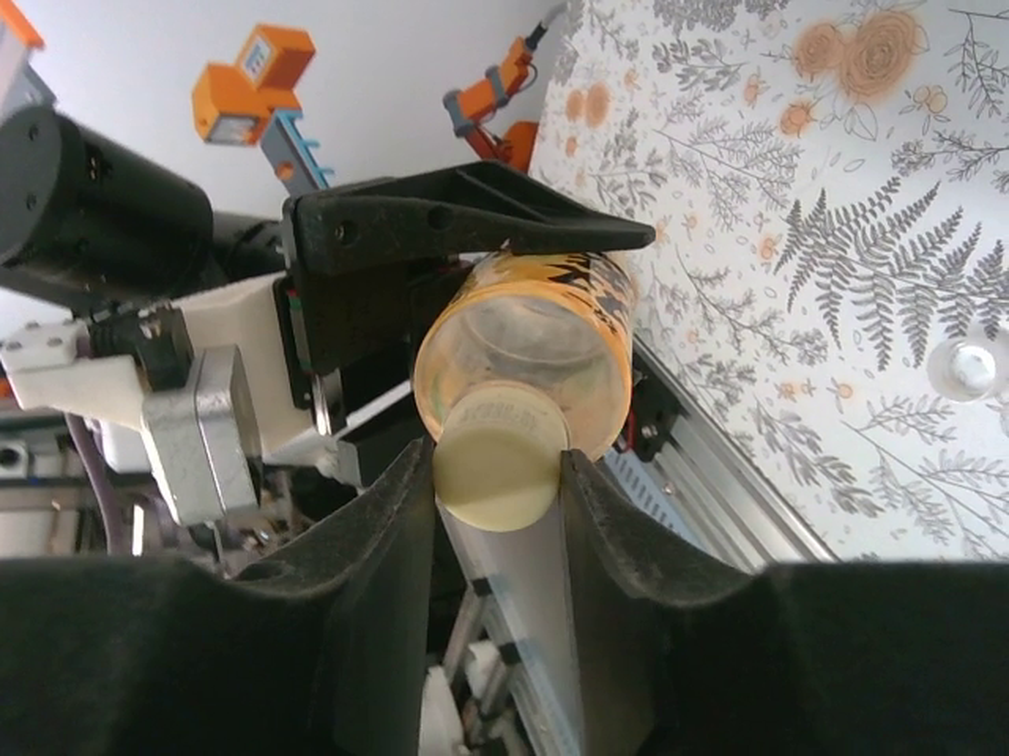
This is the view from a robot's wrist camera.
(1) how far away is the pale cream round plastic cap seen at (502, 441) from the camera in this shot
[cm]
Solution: 14.2cm
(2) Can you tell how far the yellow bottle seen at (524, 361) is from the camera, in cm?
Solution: 17.7cm
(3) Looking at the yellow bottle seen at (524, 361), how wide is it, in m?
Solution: 0.062m
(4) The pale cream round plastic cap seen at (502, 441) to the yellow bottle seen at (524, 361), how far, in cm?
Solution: 4.0cm
